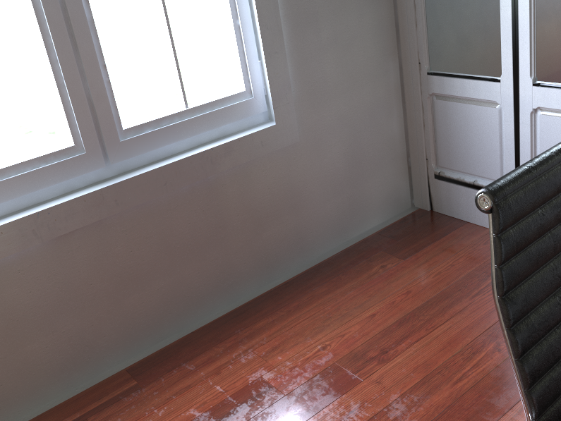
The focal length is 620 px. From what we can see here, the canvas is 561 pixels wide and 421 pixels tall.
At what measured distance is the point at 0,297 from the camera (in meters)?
2.14

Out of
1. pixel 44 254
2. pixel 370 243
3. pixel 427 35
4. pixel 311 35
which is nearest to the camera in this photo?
pixel 44 254

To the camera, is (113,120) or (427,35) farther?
(427,35)

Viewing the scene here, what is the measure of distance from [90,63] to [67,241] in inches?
24.7

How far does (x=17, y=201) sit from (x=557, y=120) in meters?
2.04

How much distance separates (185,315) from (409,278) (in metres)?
0.95

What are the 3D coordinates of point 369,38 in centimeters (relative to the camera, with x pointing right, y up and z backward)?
(41, 79, -283)

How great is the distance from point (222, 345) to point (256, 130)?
2.88 feet

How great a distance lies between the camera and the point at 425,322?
92.8 inches

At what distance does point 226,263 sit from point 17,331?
0.84 metres

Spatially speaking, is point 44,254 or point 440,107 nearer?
point 44,254

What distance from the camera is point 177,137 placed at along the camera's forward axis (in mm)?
2449

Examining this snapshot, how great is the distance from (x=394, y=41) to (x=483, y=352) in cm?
152

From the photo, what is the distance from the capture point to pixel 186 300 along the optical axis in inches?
102

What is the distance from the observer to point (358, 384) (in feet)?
6.94

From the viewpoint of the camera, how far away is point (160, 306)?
8.26ft

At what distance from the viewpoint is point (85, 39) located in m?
2.15

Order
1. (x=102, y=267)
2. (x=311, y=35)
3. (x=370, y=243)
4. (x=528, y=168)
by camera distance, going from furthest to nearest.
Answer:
(x=370, y=243) > (x=311, y=35) > (x=102, y=267) > (x=528, y=168)

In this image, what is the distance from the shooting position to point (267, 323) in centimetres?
253

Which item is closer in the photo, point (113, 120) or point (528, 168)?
point (528, 168)

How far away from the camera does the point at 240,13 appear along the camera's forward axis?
2476mm

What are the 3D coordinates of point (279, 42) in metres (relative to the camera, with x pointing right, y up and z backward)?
(-0.01, 0.69, -2.53)

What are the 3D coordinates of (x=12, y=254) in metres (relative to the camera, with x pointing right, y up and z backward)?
(-0.89, -0.14, -2.12)
